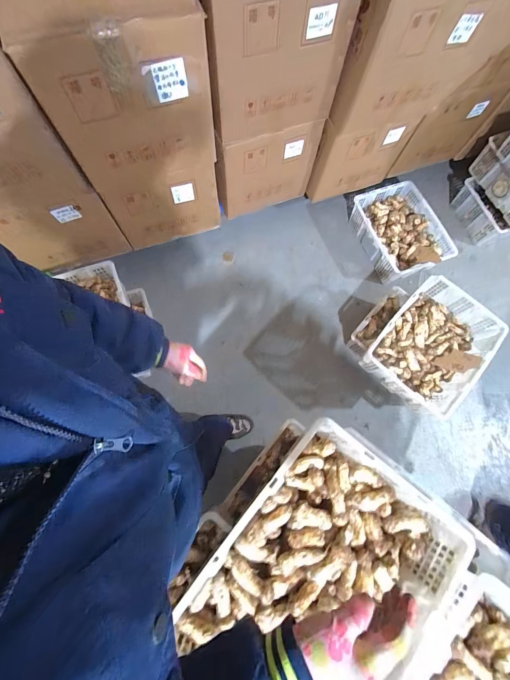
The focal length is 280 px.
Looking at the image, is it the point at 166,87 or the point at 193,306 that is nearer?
the point at 166,87

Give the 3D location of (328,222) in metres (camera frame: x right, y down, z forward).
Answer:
(0.398, -0.636, 1.508)

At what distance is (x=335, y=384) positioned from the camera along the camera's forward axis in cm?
128.9

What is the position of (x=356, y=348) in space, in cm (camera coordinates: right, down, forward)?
(46.8, 4.0, 129.5)

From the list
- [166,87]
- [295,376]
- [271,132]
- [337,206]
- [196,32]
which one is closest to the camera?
[196,32]

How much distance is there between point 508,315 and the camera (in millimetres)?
1374

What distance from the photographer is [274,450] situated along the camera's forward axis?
888mm

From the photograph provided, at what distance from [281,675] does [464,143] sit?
195.7cm

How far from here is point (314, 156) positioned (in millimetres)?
1173

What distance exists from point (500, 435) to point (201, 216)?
1.621m

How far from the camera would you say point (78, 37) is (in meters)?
0.600

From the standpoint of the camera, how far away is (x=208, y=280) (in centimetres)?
136.1

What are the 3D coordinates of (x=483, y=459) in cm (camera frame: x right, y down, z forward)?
(98.1, 51.1, 119.8)

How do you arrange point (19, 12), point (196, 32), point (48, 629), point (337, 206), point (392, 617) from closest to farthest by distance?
point (48, 629) < point (392, 617) < point (19, 12) < point (196, 32) < point (337, 206)

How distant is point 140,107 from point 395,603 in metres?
1.098

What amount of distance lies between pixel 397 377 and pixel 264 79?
106.8cm

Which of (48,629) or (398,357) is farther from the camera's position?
(398,357)

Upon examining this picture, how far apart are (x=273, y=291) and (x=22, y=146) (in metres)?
0.987

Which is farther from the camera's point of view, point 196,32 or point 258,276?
point 258,276

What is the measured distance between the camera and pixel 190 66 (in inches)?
27.55

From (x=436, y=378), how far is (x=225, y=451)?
0.865 metres

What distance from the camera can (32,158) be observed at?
2.520 feet

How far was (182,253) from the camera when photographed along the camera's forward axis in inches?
52.95
